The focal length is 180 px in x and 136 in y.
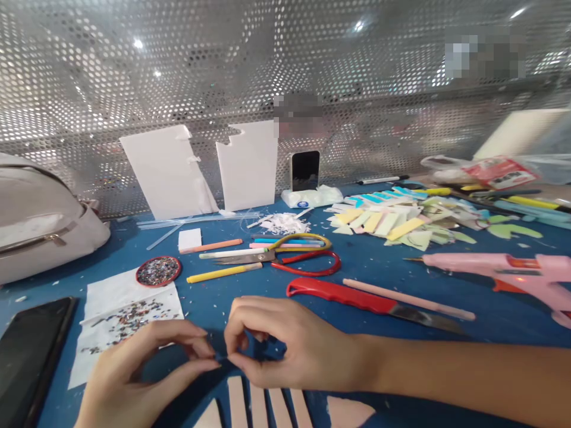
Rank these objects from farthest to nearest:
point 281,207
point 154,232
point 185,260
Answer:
point 281,207 > point 154,232 > point 185,260

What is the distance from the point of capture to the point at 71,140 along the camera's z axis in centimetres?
24.6

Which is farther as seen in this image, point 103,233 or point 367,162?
point 367,162

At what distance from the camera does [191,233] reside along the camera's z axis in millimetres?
363

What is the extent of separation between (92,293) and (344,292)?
14.62 inches

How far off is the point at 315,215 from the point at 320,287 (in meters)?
0.23

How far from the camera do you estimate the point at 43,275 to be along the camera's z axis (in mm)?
216

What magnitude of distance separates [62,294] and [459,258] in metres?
0.58

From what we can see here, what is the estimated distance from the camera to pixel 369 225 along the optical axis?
0.41 metres

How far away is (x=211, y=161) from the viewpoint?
0.41 meters

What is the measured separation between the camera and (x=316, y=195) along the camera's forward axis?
506 mm

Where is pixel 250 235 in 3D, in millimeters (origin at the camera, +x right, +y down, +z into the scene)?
(-71, 57, 376)

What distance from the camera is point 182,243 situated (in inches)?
13.18

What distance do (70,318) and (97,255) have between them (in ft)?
0.51

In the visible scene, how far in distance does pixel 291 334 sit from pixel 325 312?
0.12 metres

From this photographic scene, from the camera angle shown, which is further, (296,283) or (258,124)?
(258,124)

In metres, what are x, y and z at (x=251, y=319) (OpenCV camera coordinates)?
(-0.029, 0.121, 0.162)

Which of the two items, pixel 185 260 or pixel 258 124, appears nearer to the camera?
pixel 185 260

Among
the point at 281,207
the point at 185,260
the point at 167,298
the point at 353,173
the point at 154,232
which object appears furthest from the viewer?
the point at 353,173

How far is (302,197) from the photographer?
0.50m

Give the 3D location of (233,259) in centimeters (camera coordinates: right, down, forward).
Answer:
(-8.9, 10.7, 31.4)

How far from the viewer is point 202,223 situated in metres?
0.40

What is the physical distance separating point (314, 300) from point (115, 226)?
471mm
